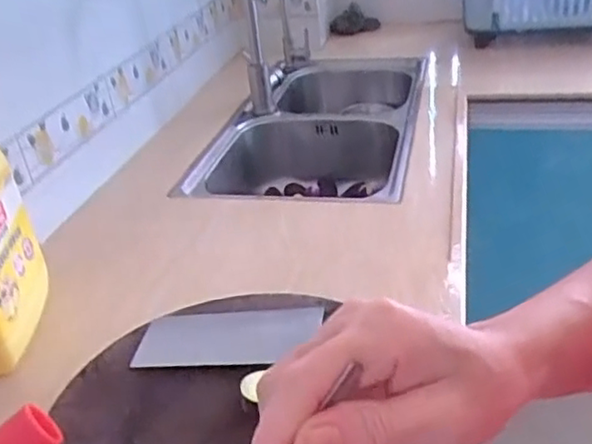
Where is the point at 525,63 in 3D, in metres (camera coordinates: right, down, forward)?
(0.498, -0.343, 1.354)

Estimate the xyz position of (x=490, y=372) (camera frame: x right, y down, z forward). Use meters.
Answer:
(0.079, 0.061, 0.253)

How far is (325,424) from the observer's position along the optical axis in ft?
0.729

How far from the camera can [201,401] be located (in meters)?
0.570

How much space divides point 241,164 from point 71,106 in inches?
13.13

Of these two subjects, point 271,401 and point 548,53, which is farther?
point 548,53

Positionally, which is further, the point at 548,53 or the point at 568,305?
the point at 548,53

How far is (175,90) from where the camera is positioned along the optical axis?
1.272m

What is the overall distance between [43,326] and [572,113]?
99.3 centimetres

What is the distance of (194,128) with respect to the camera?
1292 millimetres

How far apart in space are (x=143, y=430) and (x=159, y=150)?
74.8 centimetres

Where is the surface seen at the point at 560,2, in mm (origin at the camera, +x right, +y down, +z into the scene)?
(577, -477, 1356)

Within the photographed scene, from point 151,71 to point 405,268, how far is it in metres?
0.680

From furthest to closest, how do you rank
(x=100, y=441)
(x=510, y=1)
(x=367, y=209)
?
(x=510, y=1) → (x=367, y=209) → (x=100, y=441)

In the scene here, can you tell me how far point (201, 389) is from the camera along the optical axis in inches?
23.06

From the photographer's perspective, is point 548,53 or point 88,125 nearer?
point 88,125

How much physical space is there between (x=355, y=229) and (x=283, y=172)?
1.485 feet

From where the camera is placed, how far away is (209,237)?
0.815m

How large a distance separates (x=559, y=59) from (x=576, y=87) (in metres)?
0.076

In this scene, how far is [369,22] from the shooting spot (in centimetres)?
165.7

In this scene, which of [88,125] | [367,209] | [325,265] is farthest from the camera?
[88,125]

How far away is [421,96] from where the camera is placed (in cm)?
128.9

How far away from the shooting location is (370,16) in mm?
1630
